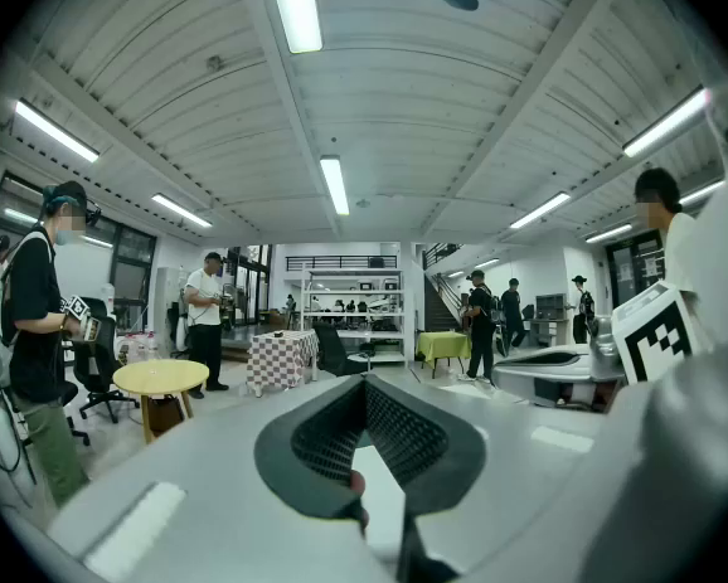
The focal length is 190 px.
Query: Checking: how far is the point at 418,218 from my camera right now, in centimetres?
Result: 366.8 centimetres
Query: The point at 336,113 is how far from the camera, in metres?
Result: 1.398 metres
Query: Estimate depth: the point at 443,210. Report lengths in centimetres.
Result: 299.3 centimetres
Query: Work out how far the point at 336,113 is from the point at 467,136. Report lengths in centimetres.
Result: 141.7 centimetres
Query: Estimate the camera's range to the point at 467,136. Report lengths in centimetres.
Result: 157.0 centimetres
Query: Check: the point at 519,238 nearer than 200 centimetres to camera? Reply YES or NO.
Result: NO
